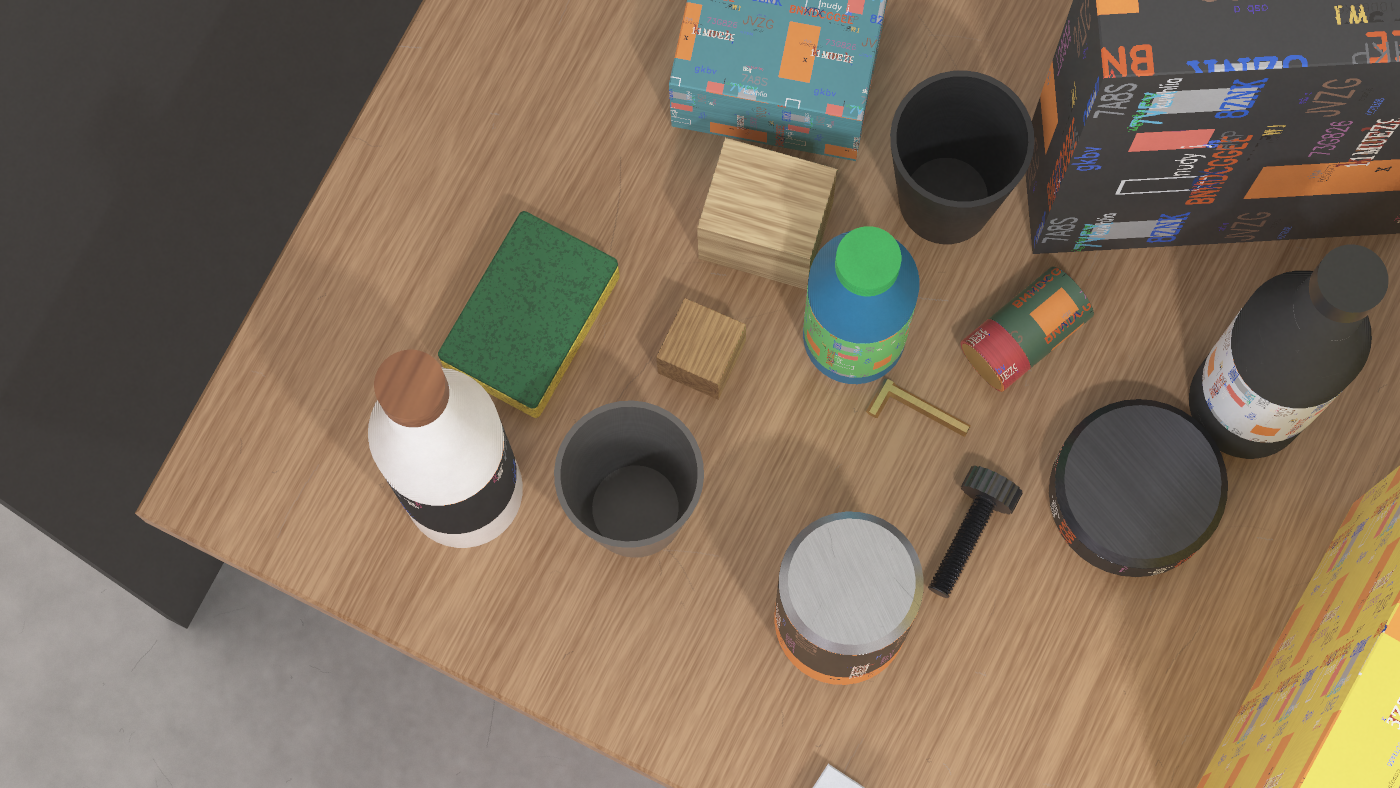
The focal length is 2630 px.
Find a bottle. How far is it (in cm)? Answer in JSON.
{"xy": [443, 450], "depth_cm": 116.1}
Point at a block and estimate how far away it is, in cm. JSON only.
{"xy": [701, 348], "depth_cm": 131.2}
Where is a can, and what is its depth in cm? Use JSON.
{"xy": [1138, 488], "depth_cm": 129.2}
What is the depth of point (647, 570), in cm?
132.1
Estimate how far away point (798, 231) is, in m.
1.300
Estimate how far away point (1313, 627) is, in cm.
120.6
